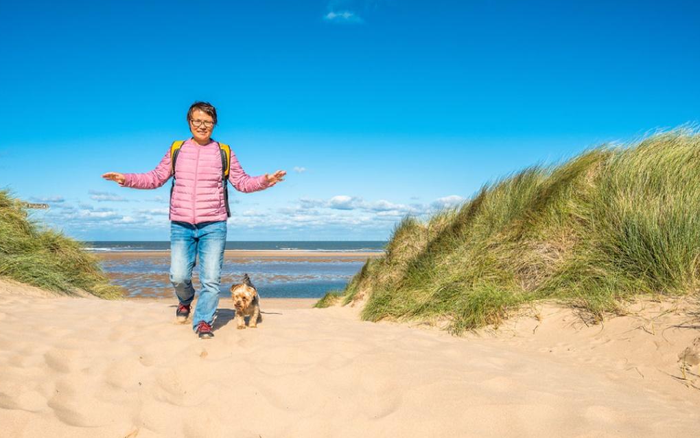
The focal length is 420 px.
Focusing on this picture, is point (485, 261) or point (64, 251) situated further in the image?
point (64, 251)

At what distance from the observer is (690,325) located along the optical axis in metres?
3.74

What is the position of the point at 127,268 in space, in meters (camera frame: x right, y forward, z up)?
(-13.21, 25.00, -2.97)

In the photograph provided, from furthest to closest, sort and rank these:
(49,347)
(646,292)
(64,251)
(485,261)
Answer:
(64,251), (485,261), (646,292), (49,347)

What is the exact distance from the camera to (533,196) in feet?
21.7

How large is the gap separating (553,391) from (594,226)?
3388mm

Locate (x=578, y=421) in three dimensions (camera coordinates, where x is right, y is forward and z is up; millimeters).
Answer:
(1374, 2526, -1222)

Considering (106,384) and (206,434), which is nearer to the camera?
(206,434)

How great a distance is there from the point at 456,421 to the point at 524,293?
10.5 feet

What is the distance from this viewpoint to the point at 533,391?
295 centimetres

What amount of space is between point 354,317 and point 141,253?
132 feet

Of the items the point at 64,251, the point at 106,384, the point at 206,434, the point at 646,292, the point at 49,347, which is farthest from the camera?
the point at 64,251

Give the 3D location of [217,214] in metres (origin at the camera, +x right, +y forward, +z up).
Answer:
(-1.39, 4.40, 0.05)

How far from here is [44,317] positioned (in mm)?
4887

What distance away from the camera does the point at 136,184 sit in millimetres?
4533

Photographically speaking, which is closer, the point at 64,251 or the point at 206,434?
the point at 206,434

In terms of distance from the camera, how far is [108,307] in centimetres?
592

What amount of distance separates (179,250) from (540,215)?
16.4 feet

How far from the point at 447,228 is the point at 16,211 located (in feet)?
30.0

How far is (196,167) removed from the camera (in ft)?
14.5

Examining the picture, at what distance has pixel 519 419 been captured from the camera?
8.49 feet

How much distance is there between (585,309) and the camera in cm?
468

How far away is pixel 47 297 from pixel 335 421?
640cm
